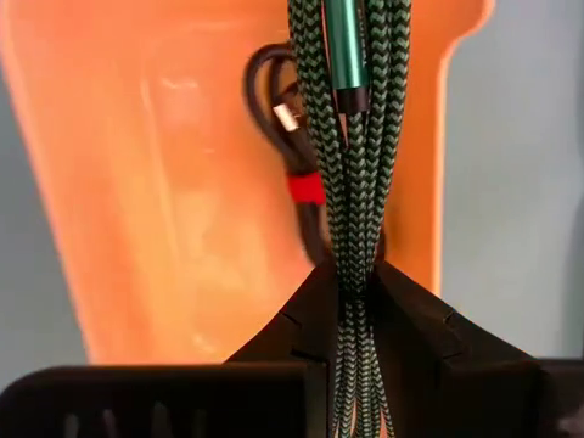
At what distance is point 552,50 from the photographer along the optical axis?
201mm

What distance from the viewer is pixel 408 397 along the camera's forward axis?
70 millimetres

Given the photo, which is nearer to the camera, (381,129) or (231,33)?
(381,129)

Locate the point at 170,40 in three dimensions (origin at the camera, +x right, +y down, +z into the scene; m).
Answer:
(-0.054, -0.080, 0.182)

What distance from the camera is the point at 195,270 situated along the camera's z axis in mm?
213

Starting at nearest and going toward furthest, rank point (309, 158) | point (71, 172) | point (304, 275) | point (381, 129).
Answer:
point (381, 129) < point (71, 172) < point (309, 158) < point (304, 275)

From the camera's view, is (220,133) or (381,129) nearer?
(381,129)

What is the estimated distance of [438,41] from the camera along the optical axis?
0.141 m

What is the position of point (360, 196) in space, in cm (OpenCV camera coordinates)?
(1.5, -0.5, 8.2)

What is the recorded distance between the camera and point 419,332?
64 millimetres

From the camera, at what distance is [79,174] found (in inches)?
5.78

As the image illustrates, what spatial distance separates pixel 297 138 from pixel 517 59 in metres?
0.130

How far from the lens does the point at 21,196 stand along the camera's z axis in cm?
19.5

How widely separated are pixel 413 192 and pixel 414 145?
2.2 centimetres

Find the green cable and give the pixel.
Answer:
[351,145]

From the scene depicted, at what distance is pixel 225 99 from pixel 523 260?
0.200 metres

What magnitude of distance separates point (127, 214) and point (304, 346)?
15.7 cm

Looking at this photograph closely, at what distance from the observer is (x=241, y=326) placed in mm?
223
